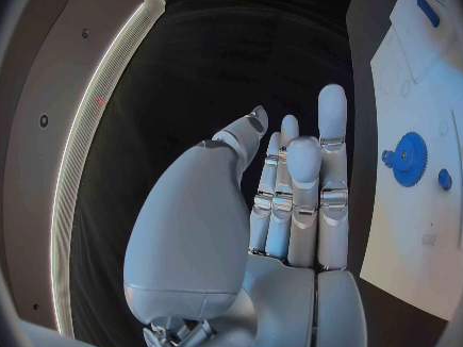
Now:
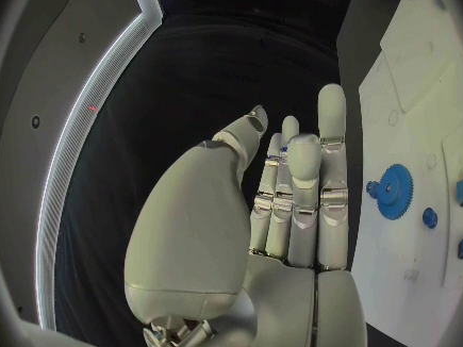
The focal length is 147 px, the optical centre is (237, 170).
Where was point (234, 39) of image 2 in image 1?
[240, 20]
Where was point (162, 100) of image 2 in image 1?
[170, 85]
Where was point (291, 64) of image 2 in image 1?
[299, 42]
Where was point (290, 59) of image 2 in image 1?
[298, 36]
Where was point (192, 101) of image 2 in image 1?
[201, 84]
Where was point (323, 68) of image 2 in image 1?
[332, 45]
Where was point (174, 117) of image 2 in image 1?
[183, 101]
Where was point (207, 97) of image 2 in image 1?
[216, 78]
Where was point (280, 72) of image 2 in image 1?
[289, 50]
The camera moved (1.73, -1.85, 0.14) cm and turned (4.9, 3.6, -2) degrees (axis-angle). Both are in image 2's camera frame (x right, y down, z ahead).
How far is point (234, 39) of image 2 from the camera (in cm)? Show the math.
Match in image 1: (240, 20)
Lens distortion: too large to triangulate
Depth by eye ≈ 82.3 cm
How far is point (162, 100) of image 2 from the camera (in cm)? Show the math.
Match in image 1: (170, 85)
Lens distortion: too large to triangulate
Depth by eye ≈ 76.5 cm
